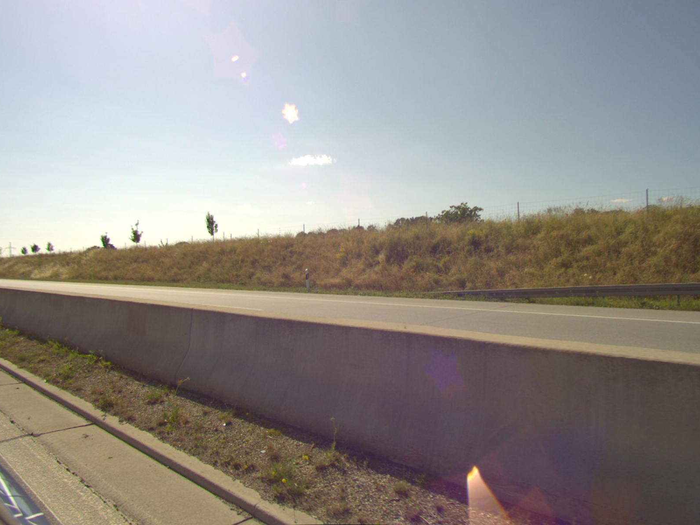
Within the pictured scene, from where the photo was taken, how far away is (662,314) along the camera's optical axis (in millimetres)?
10409

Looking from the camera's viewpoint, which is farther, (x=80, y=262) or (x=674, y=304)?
(x=80, y=262)

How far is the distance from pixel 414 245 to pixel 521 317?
14.4 m

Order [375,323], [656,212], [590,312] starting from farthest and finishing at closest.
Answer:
[656,212] → [590,312] → [375,323]

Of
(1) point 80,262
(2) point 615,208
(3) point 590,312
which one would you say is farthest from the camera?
(1) point 80,262

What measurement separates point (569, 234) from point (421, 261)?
700 cm

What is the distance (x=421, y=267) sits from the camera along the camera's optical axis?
22.2 m

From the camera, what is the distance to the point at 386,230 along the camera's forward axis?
89.4ft

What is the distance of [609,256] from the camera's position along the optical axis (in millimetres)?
17326

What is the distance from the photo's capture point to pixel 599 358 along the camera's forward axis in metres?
2.34

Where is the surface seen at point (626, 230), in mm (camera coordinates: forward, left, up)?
(17983, -11285, 1278)

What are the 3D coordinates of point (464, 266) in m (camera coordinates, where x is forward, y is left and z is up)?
(20.57, -5.36, -0.19)

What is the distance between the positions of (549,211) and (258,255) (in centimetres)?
2008

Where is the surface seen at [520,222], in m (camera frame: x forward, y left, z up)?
(22.10, -8.59, 1.99)

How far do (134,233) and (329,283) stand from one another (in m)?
50.0

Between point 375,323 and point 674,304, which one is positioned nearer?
point 375,323

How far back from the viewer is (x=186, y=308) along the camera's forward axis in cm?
1319

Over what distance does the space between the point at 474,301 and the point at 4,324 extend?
43.0ft

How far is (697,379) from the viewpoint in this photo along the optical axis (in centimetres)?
208

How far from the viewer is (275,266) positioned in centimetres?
3027

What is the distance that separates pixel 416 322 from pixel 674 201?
15.3 metres

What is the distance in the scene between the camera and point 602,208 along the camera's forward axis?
71.5 ft

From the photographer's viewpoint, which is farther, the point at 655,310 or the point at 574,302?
the point at 574,302
